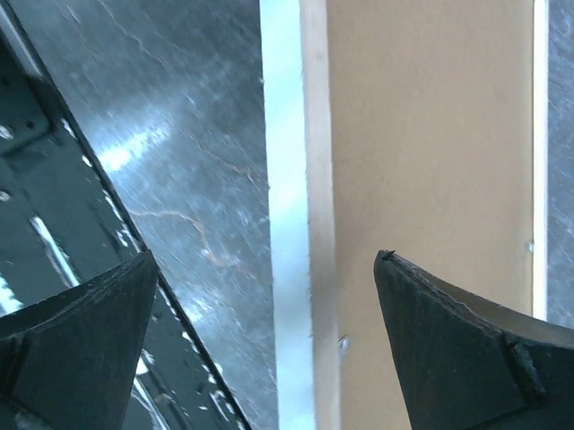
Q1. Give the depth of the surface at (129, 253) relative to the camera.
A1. 339 mm

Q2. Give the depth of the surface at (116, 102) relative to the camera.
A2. 330 mm

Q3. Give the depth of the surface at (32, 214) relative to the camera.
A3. 321 mm

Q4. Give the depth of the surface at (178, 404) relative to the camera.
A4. 352 mm

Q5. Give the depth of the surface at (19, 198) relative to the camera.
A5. 318 mm

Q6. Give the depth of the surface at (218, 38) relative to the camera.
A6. 338 mm

